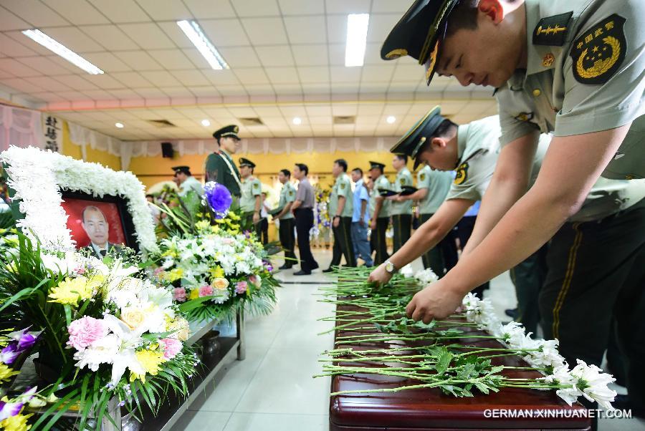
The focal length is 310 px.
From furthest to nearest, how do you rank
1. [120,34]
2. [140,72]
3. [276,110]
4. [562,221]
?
[276,110]
[140,72]
[120,34]
[562,221]

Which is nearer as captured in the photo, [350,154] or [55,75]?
[55,75]

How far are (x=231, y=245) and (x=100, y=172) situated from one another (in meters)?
0.63

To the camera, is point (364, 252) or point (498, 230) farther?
point (364, 252)

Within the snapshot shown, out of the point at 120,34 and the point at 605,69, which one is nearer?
the point at 605,69

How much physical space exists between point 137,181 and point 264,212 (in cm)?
496

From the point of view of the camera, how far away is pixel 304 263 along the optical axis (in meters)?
4.47

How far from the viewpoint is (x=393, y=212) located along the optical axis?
159 inches

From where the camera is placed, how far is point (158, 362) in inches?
25.8

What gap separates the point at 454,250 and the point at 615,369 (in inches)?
64.2

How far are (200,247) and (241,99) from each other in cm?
542

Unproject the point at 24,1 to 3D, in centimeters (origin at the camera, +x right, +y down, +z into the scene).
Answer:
(-320, -230, 330)

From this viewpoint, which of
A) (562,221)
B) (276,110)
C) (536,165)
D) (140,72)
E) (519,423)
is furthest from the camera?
(276,110)

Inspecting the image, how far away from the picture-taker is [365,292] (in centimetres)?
121

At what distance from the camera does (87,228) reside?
3.97 feet

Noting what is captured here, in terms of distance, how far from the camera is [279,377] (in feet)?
4.97

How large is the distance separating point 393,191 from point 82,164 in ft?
10.5

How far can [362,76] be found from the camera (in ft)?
17.3

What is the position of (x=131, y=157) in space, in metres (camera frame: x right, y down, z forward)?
(-5.71, -1.74, 9.20)

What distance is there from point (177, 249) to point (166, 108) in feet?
19.7

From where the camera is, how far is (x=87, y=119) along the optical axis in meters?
6.94

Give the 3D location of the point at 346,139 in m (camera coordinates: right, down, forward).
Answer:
(0.70, -2.19, 8.91)

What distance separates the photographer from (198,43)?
4184 millimetres
